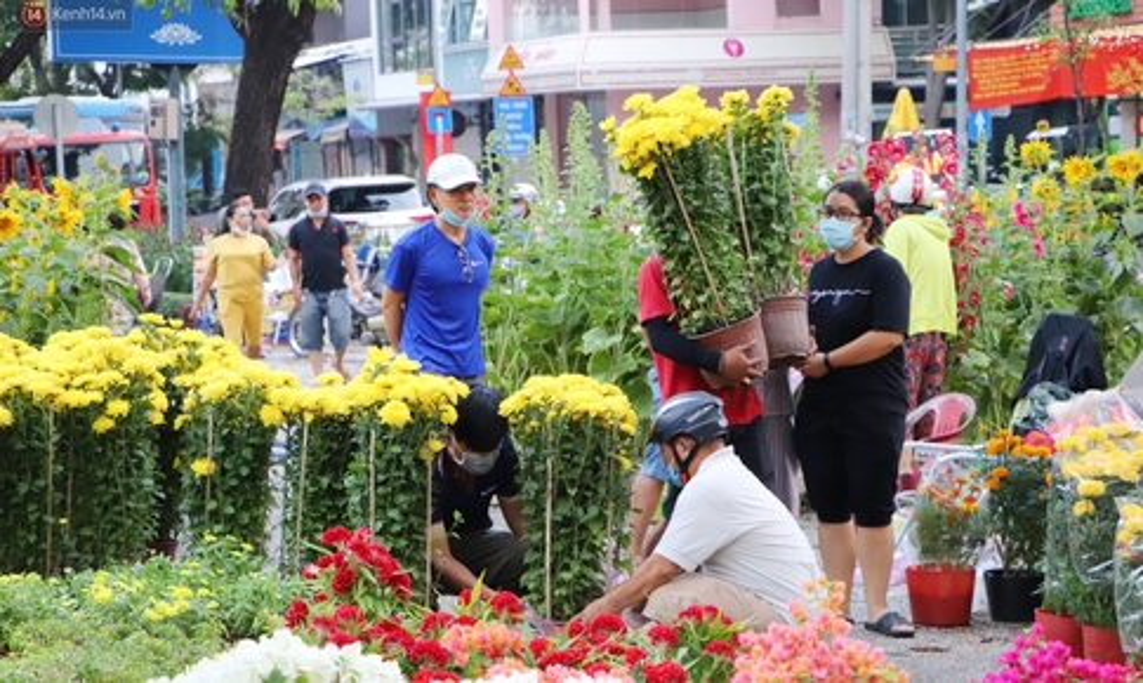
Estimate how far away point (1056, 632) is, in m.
12.630
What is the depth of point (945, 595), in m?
15.028
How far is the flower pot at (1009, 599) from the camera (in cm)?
1496.0
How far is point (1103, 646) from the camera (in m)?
12.162
